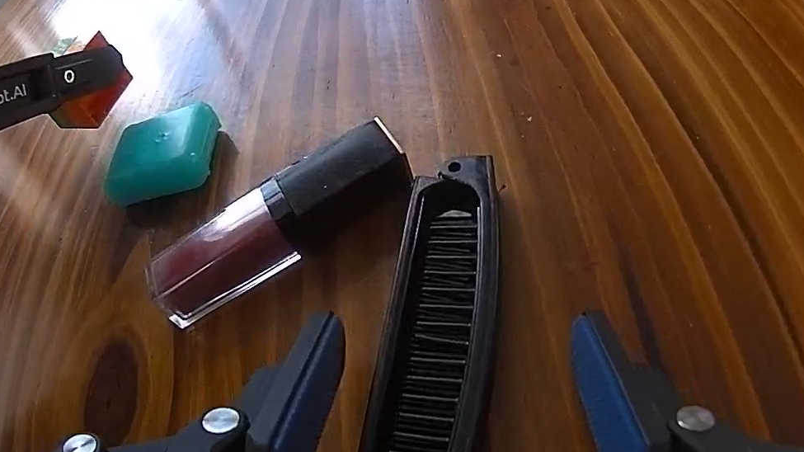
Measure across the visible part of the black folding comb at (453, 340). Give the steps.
Physical span ≈ 2.7 cm
Endpoints: (383, 327), (494, 348)
Span in the image = √((494 - 383)² + (348 - 327)²) = 113 px
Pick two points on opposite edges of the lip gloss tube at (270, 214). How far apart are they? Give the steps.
Physical span ≈ 2.6 cm
Endpoints: (254, 189), (300, 258)
Span in the image = √((300 - 254)² + (258 - 189)²) = 83 px
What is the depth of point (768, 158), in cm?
15.3
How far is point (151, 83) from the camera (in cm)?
23.7
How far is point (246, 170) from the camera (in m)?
0.183
